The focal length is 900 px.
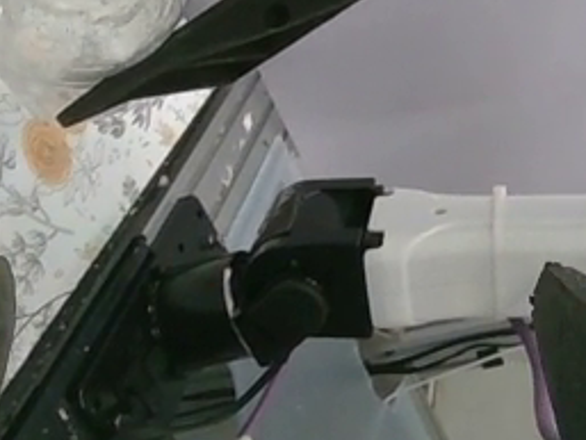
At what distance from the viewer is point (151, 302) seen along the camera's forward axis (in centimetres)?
52.5

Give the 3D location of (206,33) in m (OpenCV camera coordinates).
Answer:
(-0.028, -0.061, 0.289)

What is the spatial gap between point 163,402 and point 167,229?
0.367ft

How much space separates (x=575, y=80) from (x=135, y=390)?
424 mm

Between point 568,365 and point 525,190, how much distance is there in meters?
0.65

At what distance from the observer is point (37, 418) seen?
1.424 ft

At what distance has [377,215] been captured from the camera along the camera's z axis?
475 millimetres

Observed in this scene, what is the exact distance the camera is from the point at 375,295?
465mm

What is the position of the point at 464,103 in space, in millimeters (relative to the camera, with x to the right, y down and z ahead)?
(141, -96, 739)

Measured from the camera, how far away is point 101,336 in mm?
487

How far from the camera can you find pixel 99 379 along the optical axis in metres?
0.47

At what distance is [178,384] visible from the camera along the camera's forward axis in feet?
1.76

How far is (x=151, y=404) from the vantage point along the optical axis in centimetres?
50.7

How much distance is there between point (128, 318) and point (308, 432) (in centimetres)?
24.1

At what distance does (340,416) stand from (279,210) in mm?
314

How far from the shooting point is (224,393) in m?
0.58

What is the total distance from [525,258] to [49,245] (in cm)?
24.4

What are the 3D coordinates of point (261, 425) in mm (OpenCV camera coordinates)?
(-22, 142, 628)
